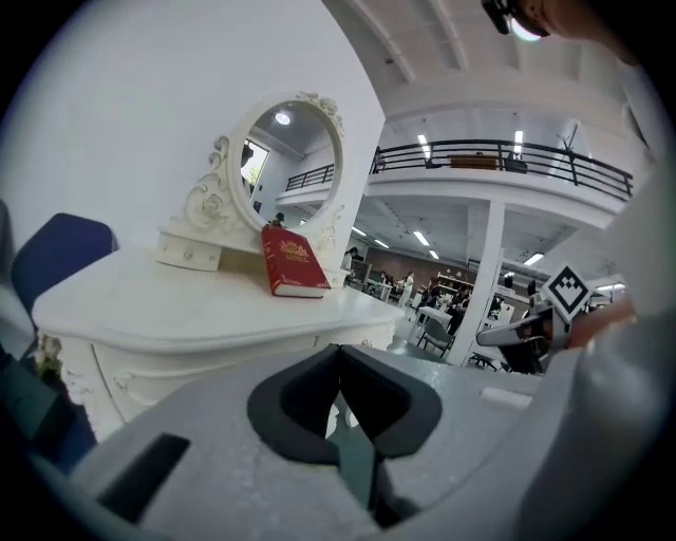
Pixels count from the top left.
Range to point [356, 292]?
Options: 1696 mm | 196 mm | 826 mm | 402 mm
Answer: 826 mm
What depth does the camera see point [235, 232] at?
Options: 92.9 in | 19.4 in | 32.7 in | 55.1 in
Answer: 19.4 in
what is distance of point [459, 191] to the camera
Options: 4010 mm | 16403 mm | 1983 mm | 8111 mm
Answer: 1983 mm
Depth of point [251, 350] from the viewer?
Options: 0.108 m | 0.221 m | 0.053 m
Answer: 0.221 m
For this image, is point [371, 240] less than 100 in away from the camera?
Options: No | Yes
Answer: No
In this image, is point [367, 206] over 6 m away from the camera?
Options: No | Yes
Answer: No
